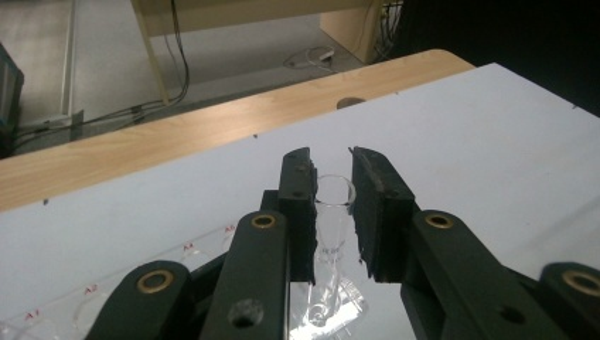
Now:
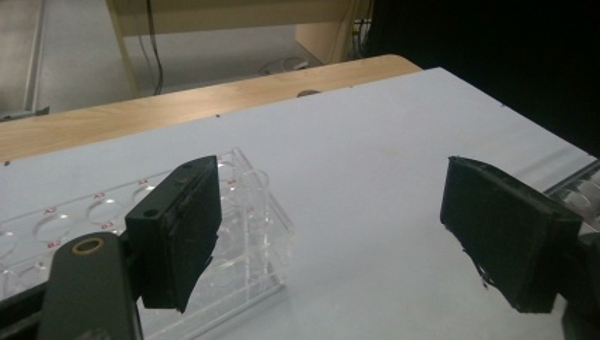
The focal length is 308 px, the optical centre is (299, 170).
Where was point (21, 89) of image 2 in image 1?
[58, 94]
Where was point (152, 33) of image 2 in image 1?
[177, 31]
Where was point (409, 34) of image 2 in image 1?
[445, 18]
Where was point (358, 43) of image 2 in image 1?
[387, 28]
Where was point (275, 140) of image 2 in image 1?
[319, 163]
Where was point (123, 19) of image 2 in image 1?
[149, 19]
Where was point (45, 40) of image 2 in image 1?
[77, 43]
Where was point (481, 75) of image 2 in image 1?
[530, 61]
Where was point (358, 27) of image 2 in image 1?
[386, 10]
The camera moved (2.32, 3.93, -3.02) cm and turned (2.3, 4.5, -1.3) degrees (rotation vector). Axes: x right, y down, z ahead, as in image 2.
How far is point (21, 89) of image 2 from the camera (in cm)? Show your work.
In image 1: (58, 94)
Lens distortion: small
With the camera's turn undone = (58, 94) rotated by (-2.3, -4.5, 1.3) degrees = (21, 96)
Shift in y = 96 - 89 = 7 px, too small to triangulate
Estimated depth ≈ 151.8 cm
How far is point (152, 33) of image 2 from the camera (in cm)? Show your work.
In image 1: (177, 31)
Lens distortion: small
With the camera's turn undone = (177, 31) rotated by (-2.3, -4.5, 1.3) degrees = (154, 38)
Shift in y = 38 - 33 = 5 px, too small to triangulate
Estimated depth ≈ 127.6 cm
